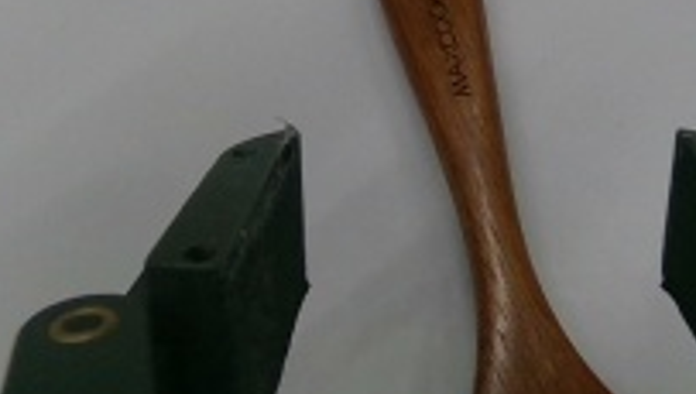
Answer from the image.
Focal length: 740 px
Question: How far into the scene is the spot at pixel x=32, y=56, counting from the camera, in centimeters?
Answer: 17.4 cm

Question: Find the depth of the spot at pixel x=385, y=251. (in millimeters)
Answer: 154 mm

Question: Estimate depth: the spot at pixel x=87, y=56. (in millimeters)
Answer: 173 mm

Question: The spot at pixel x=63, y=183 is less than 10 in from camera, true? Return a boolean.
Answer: True

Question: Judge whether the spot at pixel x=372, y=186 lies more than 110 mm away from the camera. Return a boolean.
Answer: True

